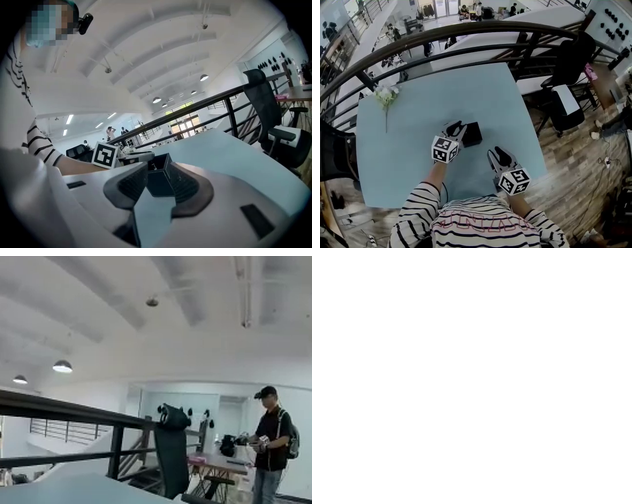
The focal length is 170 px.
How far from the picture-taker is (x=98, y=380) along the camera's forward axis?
18.130ft

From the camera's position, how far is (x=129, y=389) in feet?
18.70

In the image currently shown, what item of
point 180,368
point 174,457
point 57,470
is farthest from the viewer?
point 180,368

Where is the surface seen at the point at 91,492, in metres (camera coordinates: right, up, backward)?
(-0.193, -0.335, -0.420)

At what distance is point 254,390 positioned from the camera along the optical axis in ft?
14.35

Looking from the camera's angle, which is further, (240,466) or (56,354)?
(56,354)

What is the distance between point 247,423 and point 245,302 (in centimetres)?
315.5

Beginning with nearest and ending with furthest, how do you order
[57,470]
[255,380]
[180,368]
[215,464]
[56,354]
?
[215,464] < [57,470] < [255,380] < [180,368] < [56,354]

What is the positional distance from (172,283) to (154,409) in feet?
13.71

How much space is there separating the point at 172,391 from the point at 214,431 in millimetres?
1996

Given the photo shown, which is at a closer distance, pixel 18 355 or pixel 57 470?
pixel 57 470

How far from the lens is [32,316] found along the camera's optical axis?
4081mm

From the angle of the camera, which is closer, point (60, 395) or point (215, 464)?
point (215, 464)

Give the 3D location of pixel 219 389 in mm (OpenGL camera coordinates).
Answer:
(1907, -236, -5288)

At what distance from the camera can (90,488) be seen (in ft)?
1.50

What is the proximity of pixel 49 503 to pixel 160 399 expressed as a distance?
612.4 cm

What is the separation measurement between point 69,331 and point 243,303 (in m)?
4.45

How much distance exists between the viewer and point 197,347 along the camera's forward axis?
456.3 cm

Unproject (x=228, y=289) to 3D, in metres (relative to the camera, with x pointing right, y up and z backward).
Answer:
(1.421, 1.828, -3.442)

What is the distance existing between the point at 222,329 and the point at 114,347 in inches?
124.57

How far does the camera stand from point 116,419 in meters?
0.94

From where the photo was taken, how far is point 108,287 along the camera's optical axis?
381.9cm

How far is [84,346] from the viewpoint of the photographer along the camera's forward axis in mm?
5901
